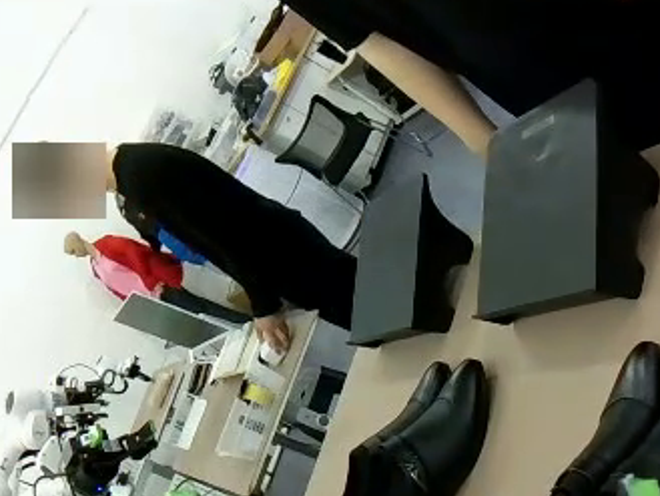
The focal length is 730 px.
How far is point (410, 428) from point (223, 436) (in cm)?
139.2

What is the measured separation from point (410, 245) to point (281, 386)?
106.7 cm

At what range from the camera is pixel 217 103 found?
5782 millimetres

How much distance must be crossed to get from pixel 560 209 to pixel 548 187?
0.039m

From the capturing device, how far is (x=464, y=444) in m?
0.822

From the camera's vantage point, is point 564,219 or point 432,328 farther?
point 432,328

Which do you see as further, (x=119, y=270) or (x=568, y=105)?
(x=119, y=270)

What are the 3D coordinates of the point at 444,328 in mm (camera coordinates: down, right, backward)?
(116, 166, -1044)

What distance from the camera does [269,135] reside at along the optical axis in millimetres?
4029

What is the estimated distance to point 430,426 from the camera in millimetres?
844

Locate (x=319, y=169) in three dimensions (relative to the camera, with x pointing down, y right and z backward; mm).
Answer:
(-401, -54, -3717)

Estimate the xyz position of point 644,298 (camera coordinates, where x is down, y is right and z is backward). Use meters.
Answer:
(0.048, 0.319, -0.691)

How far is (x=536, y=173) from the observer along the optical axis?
2.672ft

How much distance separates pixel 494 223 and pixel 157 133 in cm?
475.0

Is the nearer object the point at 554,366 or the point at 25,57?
the point at 554,366

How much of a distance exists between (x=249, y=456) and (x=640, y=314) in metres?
1.514

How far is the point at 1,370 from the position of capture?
444.5cm

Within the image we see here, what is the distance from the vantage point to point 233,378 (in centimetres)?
240.3

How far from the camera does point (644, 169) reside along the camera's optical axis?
29.36 inches

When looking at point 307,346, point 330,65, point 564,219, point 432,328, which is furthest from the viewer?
point 330,65

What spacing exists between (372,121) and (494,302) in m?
3.586

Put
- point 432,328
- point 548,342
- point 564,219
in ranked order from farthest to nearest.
point 432,328
point 548,342
point 564,219

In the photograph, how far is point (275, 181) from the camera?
423.7cm
